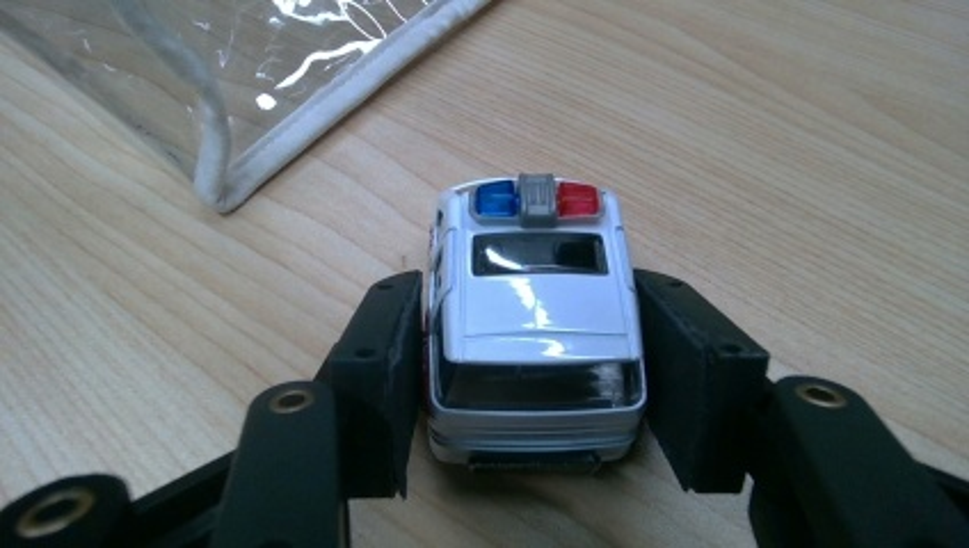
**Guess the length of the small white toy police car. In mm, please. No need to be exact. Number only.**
50

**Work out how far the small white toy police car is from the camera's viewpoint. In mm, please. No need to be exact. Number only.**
73

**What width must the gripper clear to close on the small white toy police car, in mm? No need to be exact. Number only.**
34

